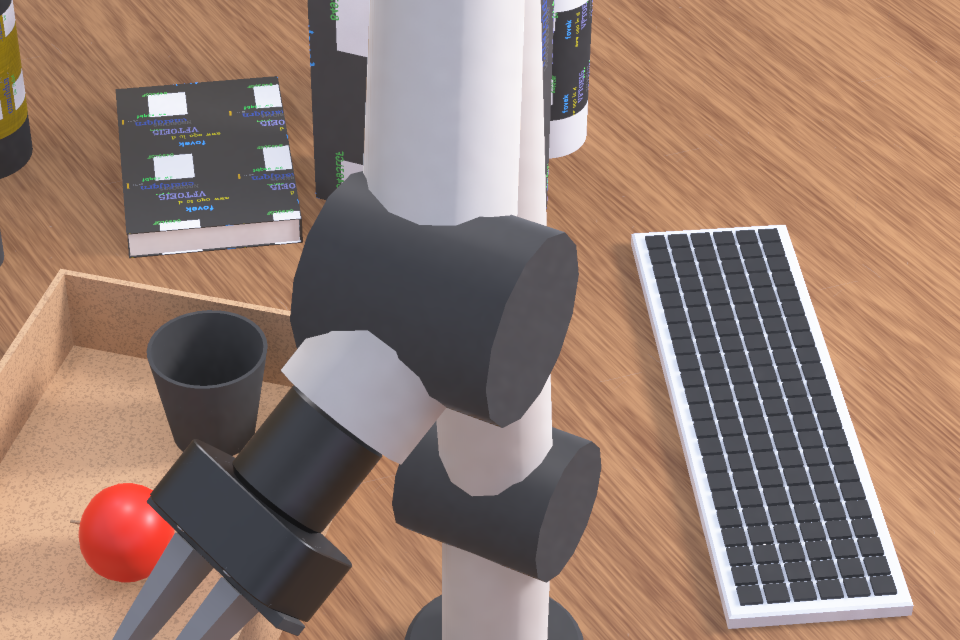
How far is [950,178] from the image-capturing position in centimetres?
205.4

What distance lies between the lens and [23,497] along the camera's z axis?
1.737 meters

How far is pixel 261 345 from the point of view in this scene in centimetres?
175.2

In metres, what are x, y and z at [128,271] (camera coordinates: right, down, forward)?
(-0.288, -0.040, 1.944)

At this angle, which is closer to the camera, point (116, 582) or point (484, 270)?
point (484, 270)

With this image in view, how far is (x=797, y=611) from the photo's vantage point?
1.644 m

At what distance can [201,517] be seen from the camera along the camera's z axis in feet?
3.518

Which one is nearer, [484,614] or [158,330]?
[484,614]

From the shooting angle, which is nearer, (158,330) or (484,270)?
(484,270)

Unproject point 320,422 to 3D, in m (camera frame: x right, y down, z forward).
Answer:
(-0.072, 0.046, 1.066)

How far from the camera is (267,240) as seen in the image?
6.467ft

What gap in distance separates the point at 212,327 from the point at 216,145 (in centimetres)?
30.3

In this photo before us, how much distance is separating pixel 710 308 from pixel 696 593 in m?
0.300

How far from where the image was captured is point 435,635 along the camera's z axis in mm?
1594

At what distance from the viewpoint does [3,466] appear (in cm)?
176.2

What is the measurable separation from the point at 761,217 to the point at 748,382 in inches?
9.12

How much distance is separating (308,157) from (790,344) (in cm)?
47.4
